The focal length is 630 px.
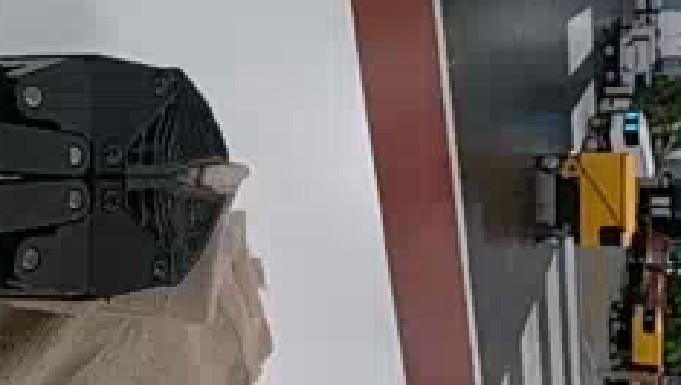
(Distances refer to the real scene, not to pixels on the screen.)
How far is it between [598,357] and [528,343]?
12.751 feet

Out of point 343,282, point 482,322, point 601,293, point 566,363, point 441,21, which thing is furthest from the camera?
point 601,293

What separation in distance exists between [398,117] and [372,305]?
2.019m

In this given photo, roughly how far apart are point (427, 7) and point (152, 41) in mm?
2602

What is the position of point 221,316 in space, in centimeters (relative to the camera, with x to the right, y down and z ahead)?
(-6.5, 7.0, 36.8)

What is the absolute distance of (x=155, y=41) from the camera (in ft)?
1.148

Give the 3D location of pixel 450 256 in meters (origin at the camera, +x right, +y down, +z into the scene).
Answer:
(0.556, 0.319, 3.109)

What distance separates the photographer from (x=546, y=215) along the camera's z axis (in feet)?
16.675

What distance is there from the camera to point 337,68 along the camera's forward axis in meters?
0.502

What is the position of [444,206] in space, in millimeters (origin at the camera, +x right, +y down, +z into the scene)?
(511, 70, 3016)

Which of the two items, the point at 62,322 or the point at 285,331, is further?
the point at 285,331

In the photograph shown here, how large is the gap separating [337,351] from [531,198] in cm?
445.3

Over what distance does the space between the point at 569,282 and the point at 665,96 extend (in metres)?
3.846

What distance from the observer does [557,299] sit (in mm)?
5541

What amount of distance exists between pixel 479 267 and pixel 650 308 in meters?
6.759

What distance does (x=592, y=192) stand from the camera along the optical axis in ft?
15.088

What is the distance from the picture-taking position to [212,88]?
1.261 feet

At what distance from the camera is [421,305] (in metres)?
2.777

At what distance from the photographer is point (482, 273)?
3588mm

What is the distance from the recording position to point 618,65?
858.8 cm

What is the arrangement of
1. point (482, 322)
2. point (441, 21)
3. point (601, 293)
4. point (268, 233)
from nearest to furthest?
1. point (268, 233)
2. point (441, 21)
3. point (482, 322)
4. point (601, 293)

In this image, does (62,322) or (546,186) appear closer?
(62,322)

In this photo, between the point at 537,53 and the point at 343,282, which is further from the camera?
the point at 537,53
